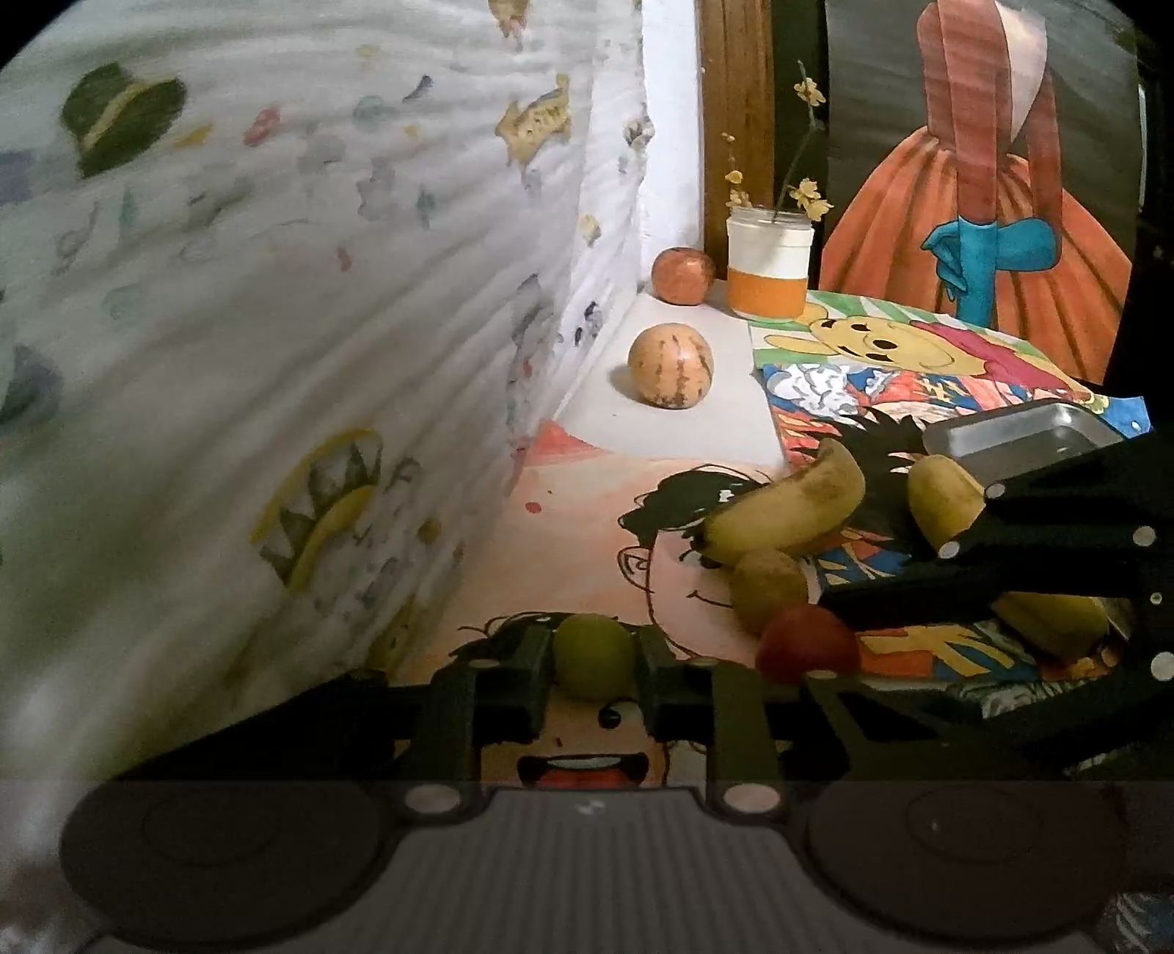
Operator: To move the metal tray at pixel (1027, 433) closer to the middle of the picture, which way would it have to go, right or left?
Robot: left
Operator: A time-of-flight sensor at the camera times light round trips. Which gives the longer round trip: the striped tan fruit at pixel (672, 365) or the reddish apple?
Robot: the reddish apple
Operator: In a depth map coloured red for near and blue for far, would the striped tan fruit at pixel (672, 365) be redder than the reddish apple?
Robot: yes
